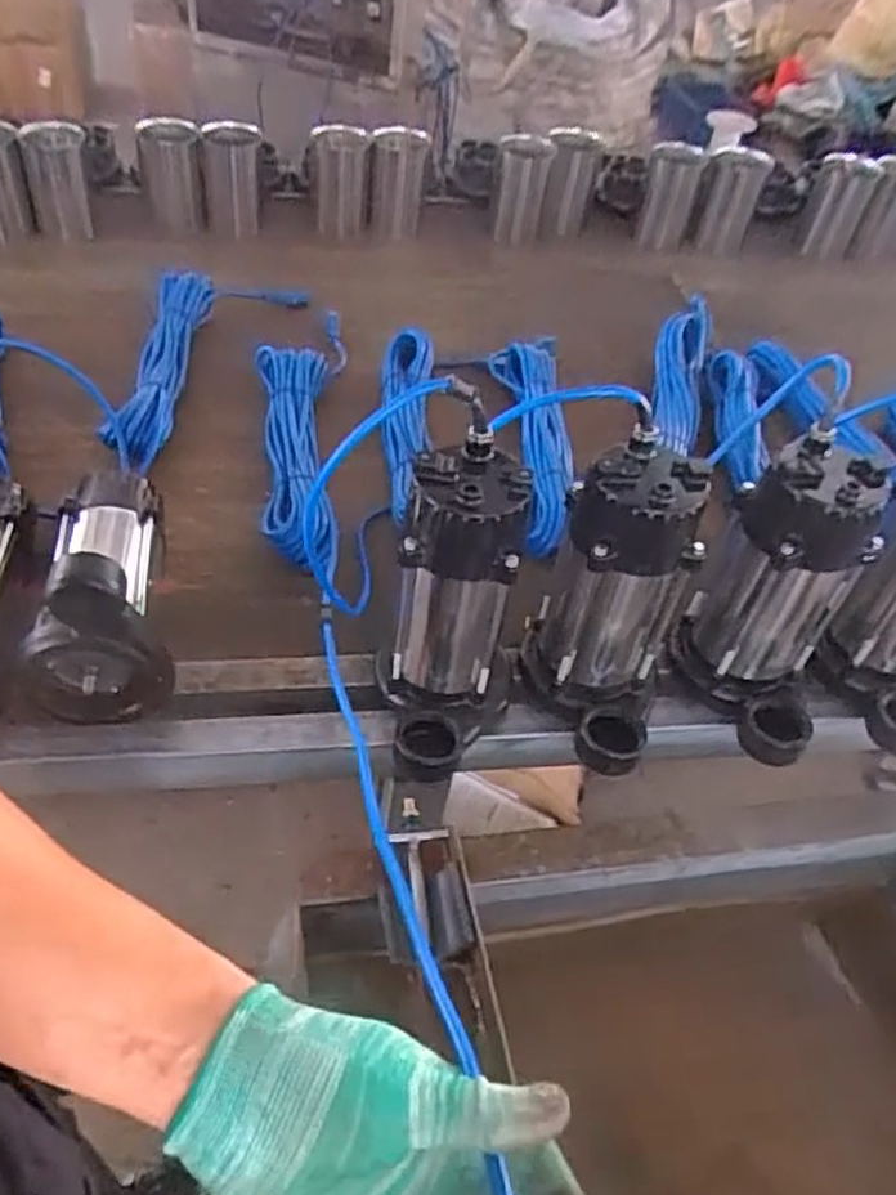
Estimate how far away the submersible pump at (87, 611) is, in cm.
75.2
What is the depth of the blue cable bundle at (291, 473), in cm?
96.7
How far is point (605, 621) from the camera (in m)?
0.638
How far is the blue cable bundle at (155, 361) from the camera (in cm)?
103.6
